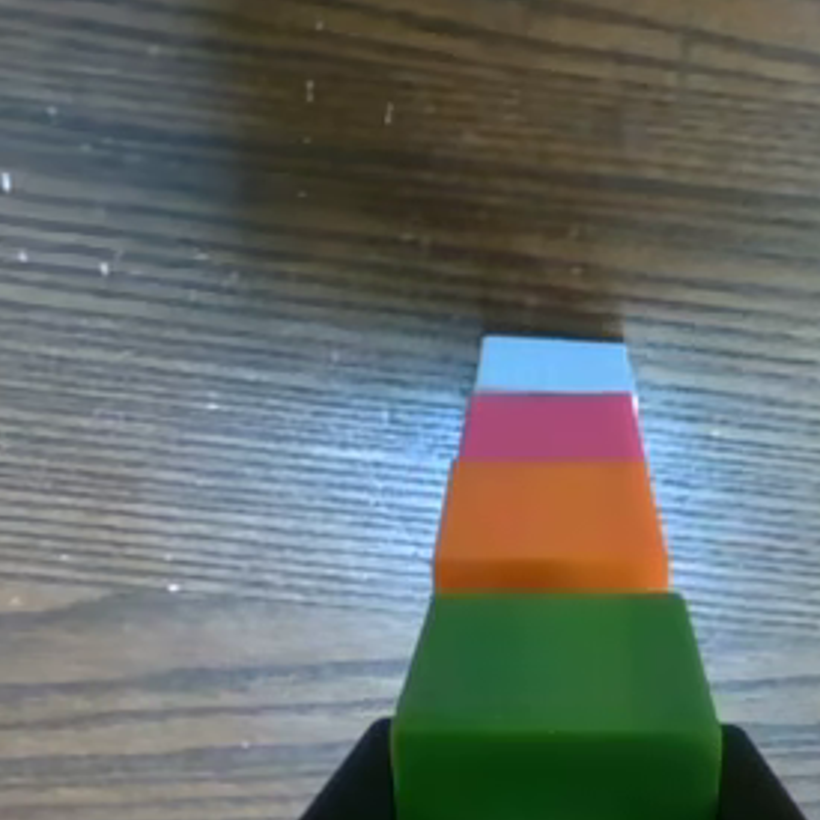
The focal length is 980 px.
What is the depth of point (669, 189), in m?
0.17
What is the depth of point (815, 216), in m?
0.17
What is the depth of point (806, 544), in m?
0.19
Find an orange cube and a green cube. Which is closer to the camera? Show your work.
Orange cube: pixel (550, 523), depth ≈ 11.6 cm
Green cube: pixel (559, 732), depth ≈ 8.3 cm
Compare the depths: 8.3 < 11.6
Answer: green cube
